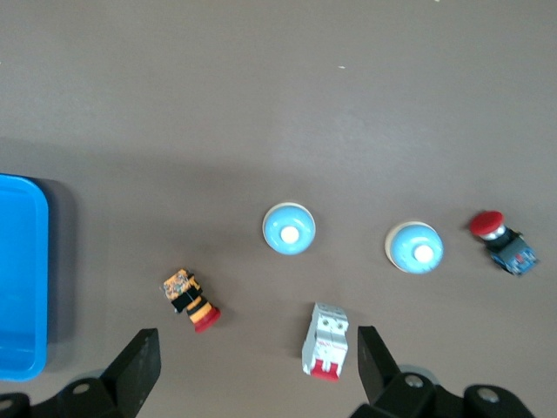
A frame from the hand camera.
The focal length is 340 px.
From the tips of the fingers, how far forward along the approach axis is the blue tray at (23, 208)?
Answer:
It's 26.3 cm.
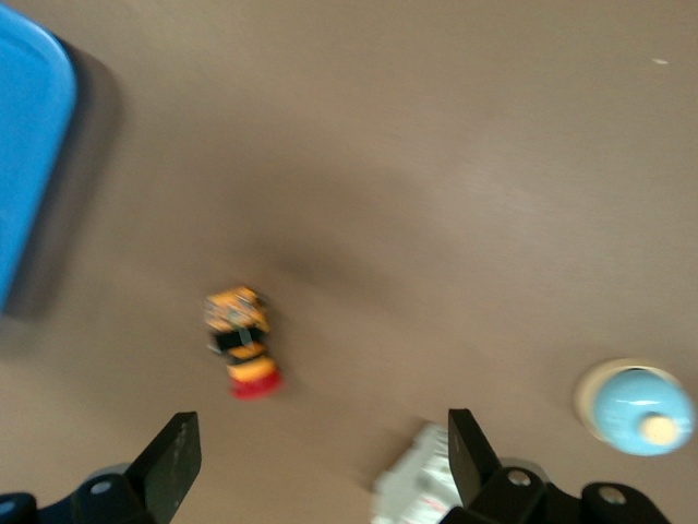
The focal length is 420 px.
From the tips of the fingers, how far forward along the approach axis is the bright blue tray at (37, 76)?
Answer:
It's 16.3 cm.
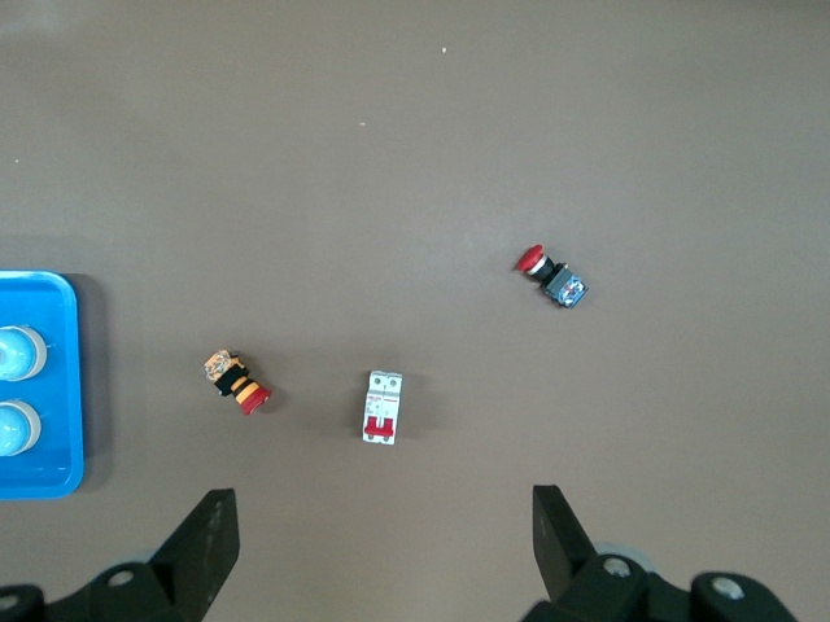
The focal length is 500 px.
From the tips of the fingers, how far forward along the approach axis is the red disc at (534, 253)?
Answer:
It's 41.4 cm.
